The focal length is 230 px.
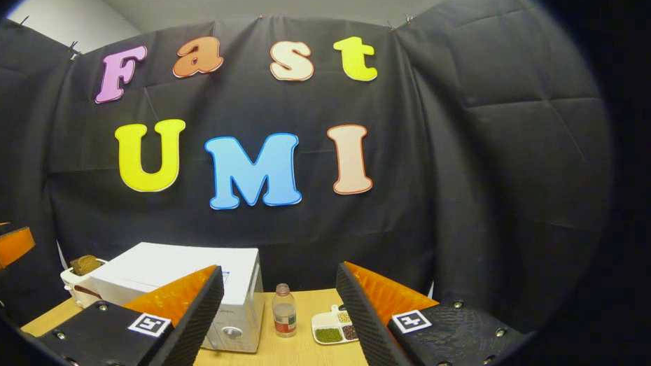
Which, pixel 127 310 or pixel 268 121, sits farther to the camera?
pixel 268 121

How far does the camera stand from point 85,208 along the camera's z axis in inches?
21.22

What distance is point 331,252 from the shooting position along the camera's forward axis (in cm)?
83.8

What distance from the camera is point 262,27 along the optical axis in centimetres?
77.1

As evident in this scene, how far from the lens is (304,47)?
822 millimetres

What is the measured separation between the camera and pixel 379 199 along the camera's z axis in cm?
87.9

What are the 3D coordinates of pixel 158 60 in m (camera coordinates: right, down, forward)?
(-0.694, -0.622, 0.637)

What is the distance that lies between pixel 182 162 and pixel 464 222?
108.0 cm

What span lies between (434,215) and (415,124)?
0.448 metres

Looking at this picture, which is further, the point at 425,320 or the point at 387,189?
the point at 387,189

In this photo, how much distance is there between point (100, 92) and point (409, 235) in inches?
62.49

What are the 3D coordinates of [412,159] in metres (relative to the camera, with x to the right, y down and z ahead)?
(0.377, -0.106, 0.908)

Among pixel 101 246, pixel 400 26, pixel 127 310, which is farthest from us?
pixel 400 26

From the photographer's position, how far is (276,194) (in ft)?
2.603

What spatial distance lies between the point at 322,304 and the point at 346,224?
347 mm

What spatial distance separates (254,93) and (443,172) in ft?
2.656

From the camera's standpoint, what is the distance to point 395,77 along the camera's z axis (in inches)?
36.25

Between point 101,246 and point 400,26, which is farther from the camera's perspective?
point 400,26

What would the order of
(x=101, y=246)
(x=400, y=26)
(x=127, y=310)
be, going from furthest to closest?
(x=400, y=26), (x=101, y=246), (x=127, y=310)

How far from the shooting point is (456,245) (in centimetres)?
72.4

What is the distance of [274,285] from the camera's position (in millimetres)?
789

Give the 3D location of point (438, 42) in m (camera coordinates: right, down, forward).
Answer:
(0.563, -0.689, 0.728)

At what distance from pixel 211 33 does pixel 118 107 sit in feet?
1.858
